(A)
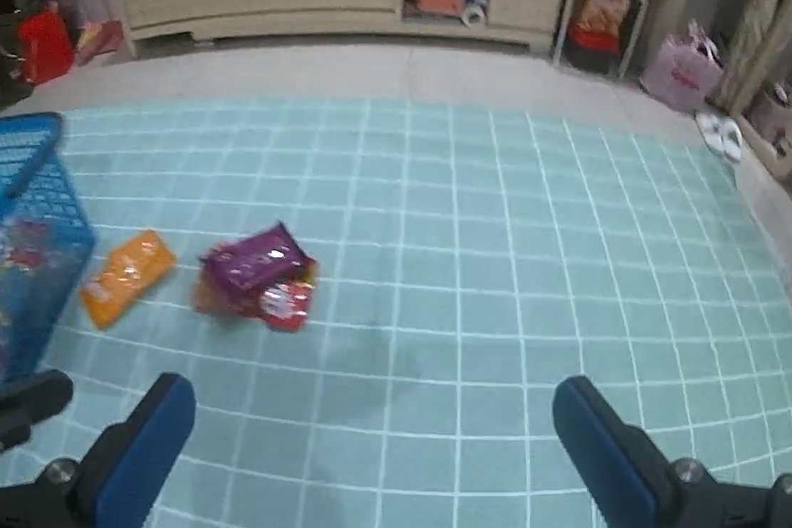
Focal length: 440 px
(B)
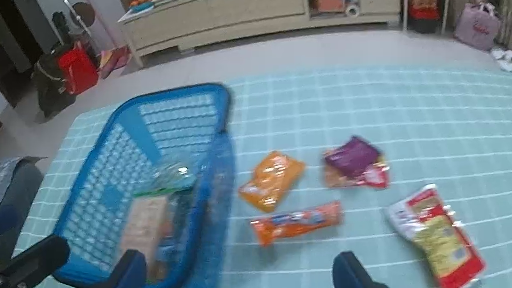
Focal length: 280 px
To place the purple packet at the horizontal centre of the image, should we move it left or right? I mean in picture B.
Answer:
left
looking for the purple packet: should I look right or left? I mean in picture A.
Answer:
left
